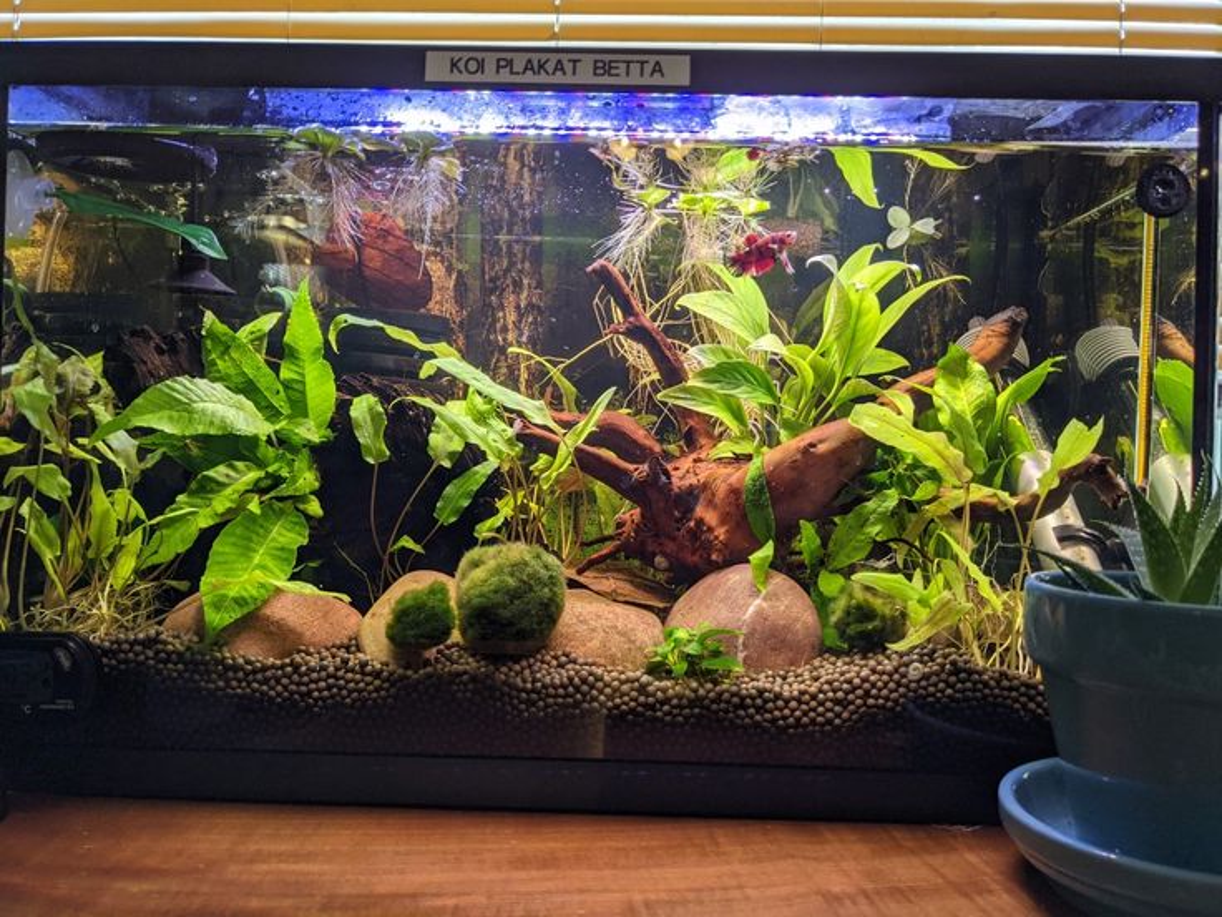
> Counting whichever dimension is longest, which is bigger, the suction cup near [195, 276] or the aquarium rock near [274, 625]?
The aquarium rock.
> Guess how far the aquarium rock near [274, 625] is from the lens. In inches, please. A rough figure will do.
21 in.
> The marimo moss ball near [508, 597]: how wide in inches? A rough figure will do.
2 in.
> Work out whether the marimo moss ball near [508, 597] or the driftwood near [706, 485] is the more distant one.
The driftwood.
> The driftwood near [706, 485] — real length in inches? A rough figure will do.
12 in.
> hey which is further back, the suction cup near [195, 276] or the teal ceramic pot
The suction cup.
